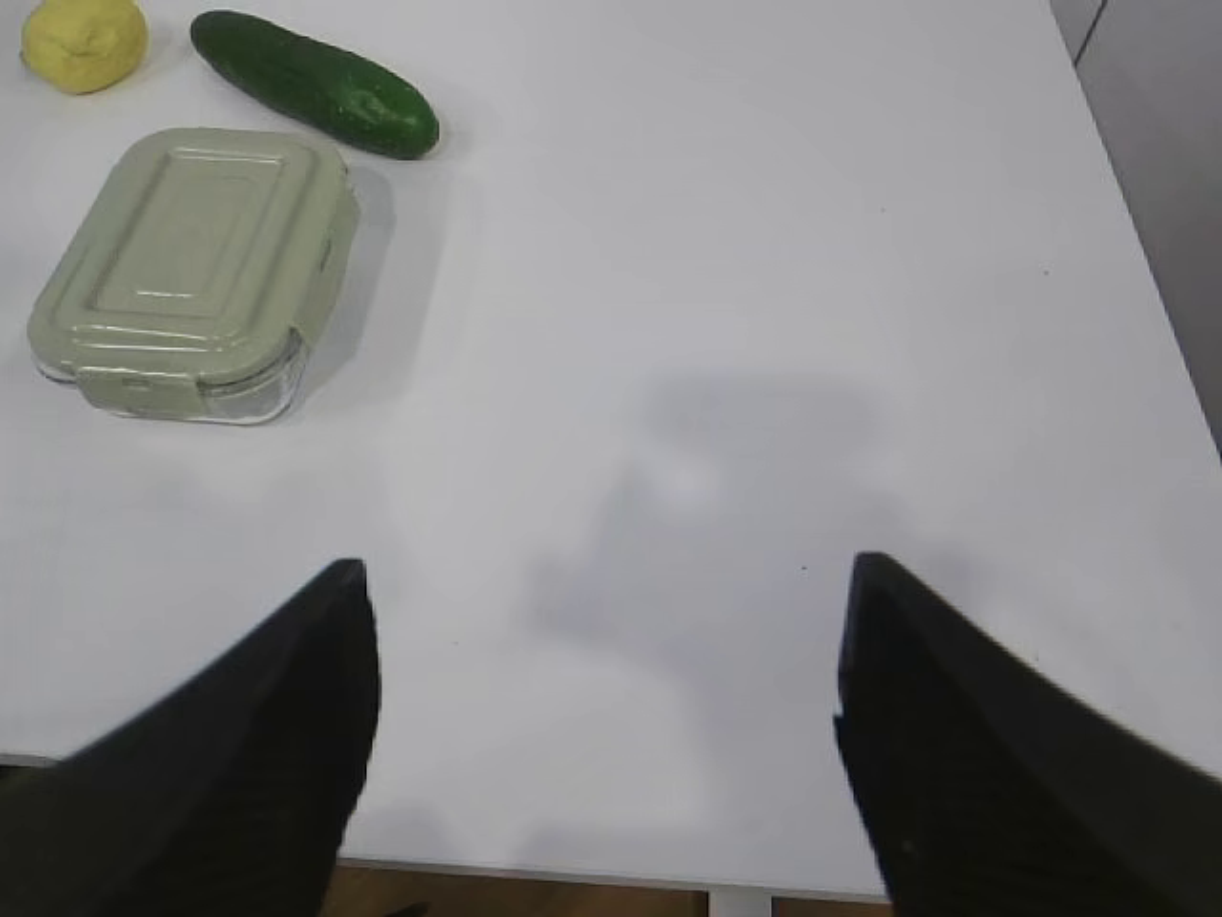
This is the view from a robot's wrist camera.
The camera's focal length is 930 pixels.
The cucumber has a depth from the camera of 0.496 metres.
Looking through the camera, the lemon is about 0.515 metres away.
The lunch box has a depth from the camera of 0.380 metres.
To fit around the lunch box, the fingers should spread 0.109 metres.
